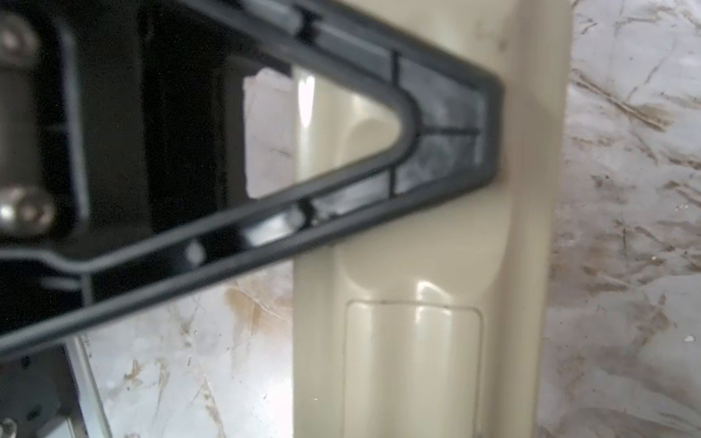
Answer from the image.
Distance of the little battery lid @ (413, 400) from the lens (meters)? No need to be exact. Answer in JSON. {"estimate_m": 0.07}
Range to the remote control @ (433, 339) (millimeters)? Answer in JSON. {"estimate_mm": 67}
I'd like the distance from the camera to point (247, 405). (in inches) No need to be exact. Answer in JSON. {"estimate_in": 9}
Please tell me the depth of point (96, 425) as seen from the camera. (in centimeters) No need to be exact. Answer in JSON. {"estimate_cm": 25}
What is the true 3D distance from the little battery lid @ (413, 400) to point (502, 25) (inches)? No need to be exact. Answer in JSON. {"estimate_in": 2}
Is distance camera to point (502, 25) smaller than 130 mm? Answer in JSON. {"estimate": true}
